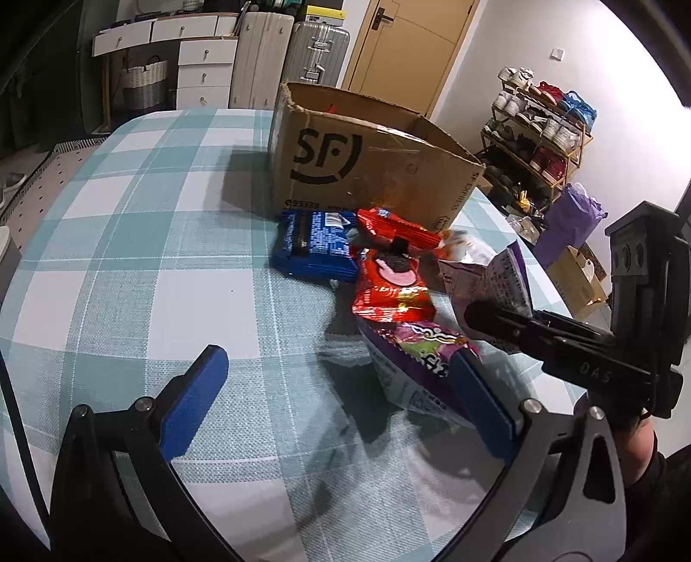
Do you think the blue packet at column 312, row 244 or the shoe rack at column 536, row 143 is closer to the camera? The blue packet is the nearer one.
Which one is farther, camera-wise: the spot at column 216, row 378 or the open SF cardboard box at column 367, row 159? It would be the open SF cardboard box at column 367, row 159.
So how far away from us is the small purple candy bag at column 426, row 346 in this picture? Depth: 13.9 centimeters.
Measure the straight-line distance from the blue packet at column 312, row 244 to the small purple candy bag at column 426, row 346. 10.6 centimeters or so.
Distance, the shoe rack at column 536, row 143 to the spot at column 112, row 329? About 193.4 centimeters apart.
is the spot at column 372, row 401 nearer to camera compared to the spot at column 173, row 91 yes
